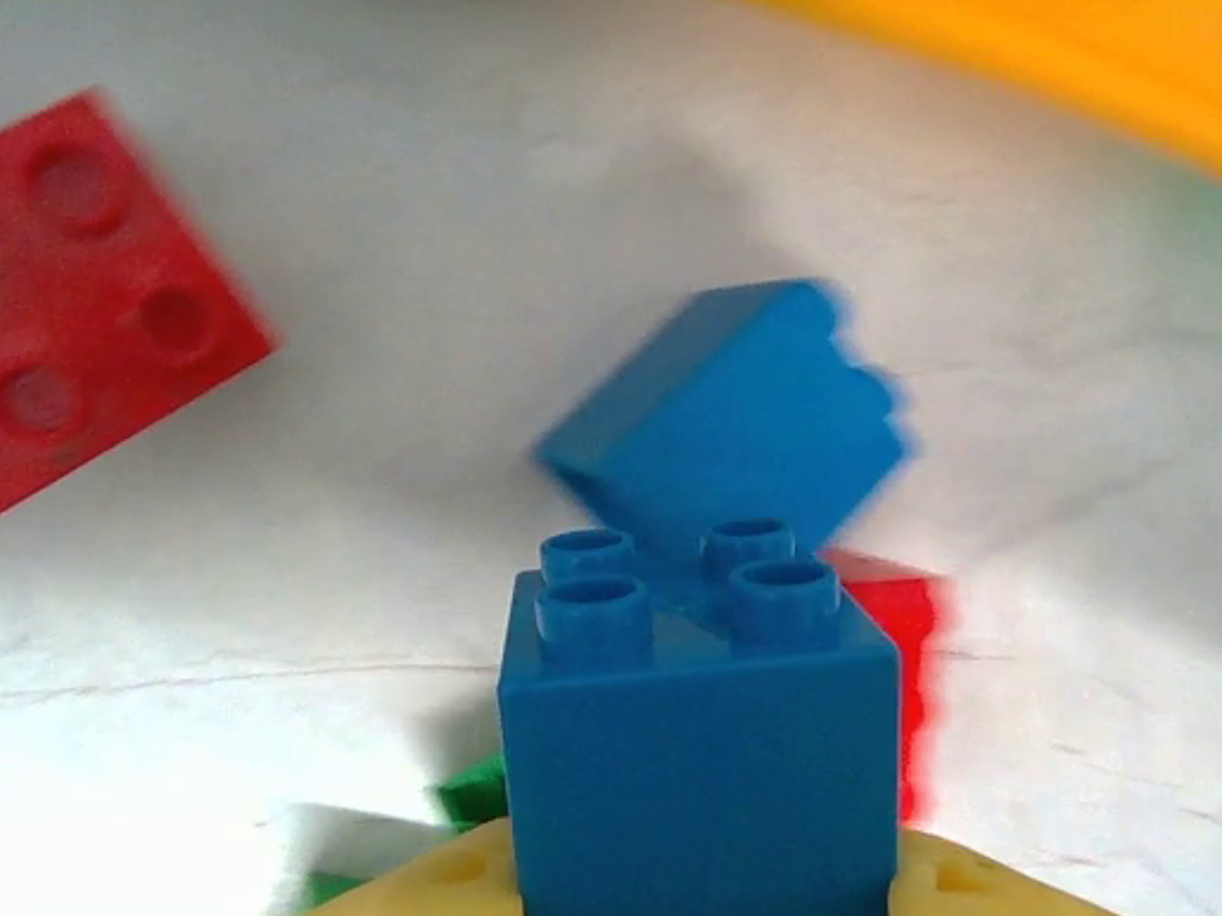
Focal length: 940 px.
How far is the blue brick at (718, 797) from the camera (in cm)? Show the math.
Physical size ~ 2.9 cm
Edge pixels: (514, 819), (896, 778)
Apparent size = sqrt((896 - 514)**2 + (819 - 778)**2) = 384 px
Distance from the camera = focal length * physical size / apparent size = 940 * 2.9 / 384 = 7.1 cm
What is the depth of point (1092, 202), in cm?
18.3
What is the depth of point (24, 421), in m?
0.098
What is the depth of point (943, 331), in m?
0.172
